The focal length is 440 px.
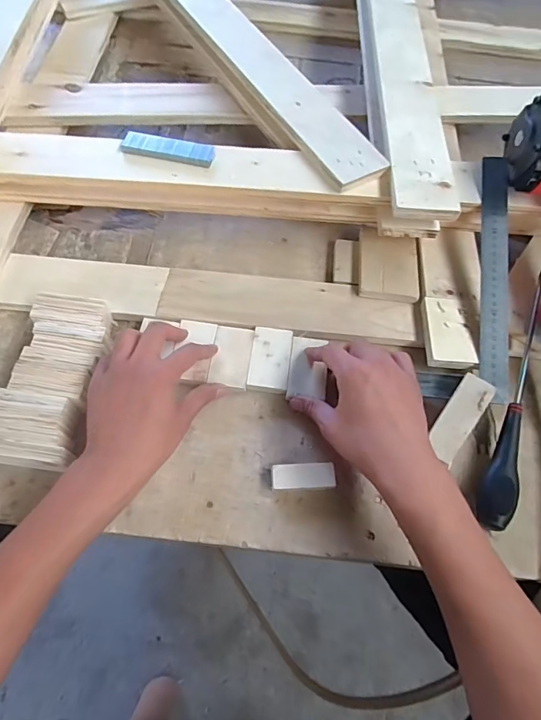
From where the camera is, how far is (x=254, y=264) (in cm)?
55.2

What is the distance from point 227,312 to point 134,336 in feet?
0.401

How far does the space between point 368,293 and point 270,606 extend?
30.41 inches

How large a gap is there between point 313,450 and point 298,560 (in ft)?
2.148

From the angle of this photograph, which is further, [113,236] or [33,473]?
[113,236]

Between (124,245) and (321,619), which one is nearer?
(124,245)

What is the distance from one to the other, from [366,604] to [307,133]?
932mm

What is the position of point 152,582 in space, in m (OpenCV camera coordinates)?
(-0.263, 0.496, 0.978)

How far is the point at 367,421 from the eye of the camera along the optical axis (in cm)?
36.3

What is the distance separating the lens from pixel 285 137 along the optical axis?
560 mm

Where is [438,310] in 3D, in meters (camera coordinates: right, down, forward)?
(0.192, -0.057, 0.503)

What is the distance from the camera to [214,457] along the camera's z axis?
1.446ft

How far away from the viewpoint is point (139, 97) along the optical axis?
2.080 feet

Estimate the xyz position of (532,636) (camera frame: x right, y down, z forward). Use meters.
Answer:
(0.172, 0.182, 0.288)

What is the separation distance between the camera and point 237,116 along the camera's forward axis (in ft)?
2.060

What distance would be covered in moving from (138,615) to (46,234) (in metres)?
0.815

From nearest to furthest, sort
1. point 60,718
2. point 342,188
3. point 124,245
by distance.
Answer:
point 342,188 < point 124,245 < point 60,718

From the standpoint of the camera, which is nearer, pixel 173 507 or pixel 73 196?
pixel 173 507

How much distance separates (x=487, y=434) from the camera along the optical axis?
0.465 metres

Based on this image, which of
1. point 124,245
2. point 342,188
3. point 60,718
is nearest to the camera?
point 342,188

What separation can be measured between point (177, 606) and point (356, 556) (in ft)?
2.357

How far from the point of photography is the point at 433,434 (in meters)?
0.445

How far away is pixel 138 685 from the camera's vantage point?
0.896m
